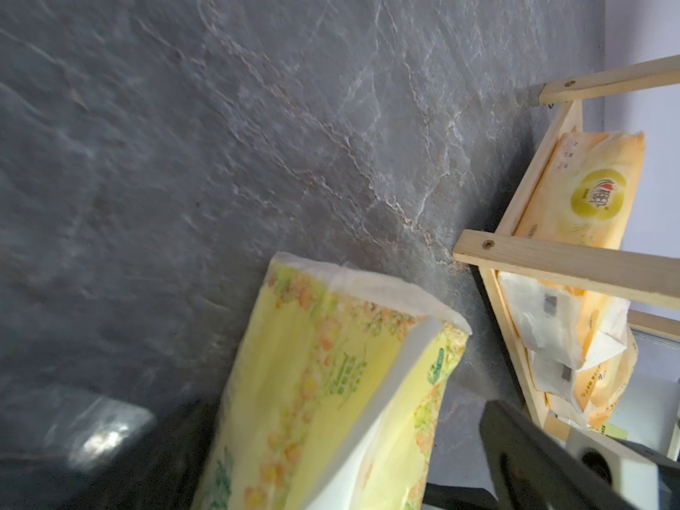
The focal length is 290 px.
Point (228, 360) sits 102 millimeters from the camera.
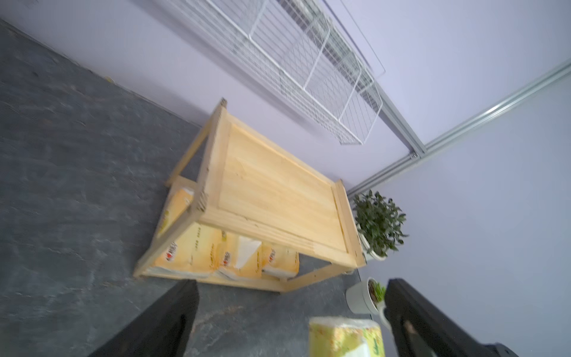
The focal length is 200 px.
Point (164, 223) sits 311 millimeters from the camera.
